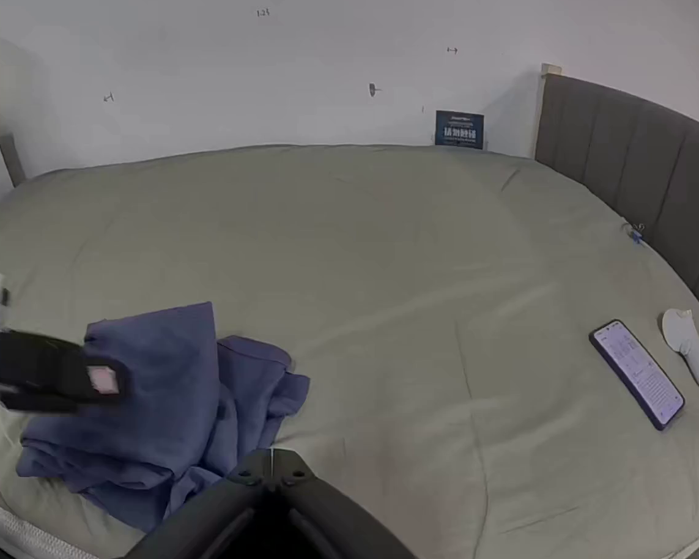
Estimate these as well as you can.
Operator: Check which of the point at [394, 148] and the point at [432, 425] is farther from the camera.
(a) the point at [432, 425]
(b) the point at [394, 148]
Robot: b
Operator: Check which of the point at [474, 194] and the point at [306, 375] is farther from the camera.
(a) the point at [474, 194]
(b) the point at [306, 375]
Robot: a
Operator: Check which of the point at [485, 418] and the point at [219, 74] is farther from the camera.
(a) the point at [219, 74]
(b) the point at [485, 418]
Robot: a
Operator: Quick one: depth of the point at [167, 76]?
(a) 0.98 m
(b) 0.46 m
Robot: a
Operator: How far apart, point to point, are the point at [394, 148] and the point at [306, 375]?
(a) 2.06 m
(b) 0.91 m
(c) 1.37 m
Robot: b
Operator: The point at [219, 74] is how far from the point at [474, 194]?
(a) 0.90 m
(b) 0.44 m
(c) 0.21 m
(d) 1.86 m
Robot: a
